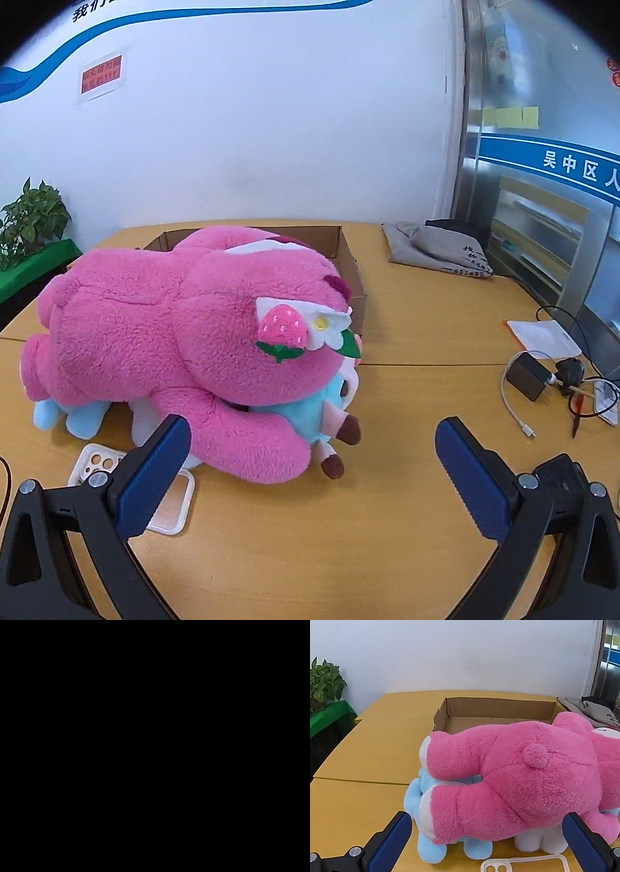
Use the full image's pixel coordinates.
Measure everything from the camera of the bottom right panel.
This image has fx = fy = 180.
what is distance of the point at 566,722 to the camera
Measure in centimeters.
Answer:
about 26cm
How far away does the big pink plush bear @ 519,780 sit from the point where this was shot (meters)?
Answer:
about 0.18m
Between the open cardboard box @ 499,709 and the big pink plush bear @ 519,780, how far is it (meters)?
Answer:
about 0.53m
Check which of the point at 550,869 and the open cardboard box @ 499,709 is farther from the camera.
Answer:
the open cardboard box @ 499,709
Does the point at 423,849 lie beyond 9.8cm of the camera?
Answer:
yes
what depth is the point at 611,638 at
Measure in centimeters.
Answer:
about 74cm
